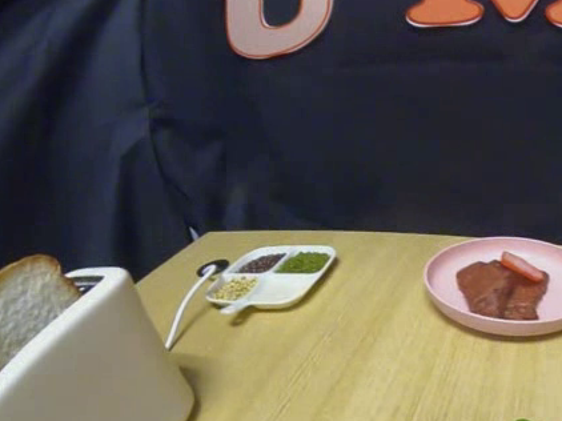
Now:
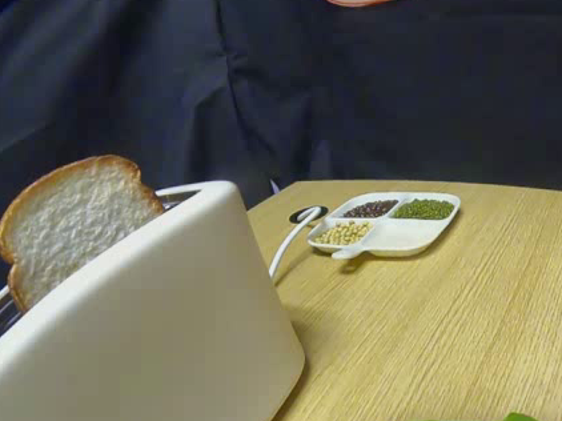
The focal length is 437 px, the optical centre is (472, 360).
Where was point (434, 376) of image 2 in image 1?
[287, 410]
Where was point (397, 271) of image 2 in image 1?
[274, 321]
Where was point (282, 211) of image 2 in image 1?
[191, 264]
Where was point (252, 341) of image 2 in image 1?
[148, 388]
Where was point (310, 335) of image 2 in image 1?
[201, 378]
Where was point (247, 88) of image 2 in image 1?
[166, 138]
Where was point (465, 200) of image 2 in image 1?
[342, 250]
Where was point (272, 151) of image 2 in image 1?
[189, 199]
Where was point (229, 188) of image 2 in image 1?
[123, 275]
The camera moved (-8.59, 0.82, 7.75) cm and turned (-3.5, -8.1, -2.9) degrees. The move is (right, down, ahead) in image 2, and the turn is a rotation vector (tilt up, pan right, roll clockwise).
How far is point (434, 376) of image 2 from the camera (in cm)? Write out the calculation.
In image 1: (287, 410)
Lens distortion: too large to triangulate
Estimated depth ≈ 30.3 cm
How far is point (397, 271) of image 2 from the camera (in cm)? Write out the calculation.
In image 1: (274, 321)
Lens distortion: too large to triangulate
Estimated depth ≈ 41.3 cm
